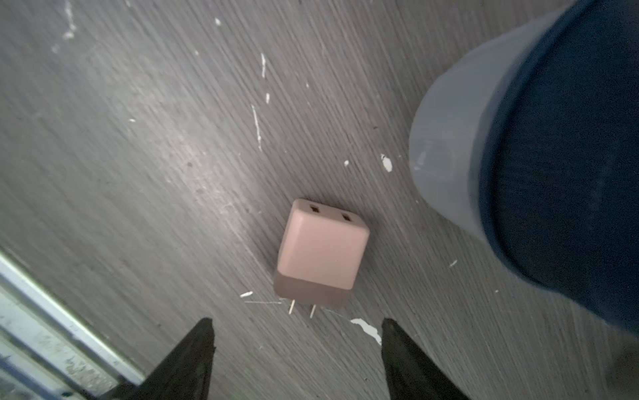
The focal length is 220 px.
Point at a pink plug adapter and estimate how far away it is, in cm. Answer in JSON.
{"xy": [323, 250], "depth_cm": 10.9}
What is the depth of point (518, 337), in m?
0.166
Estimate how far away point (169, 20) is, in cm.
10.1
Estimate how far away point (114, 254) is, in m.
0.133
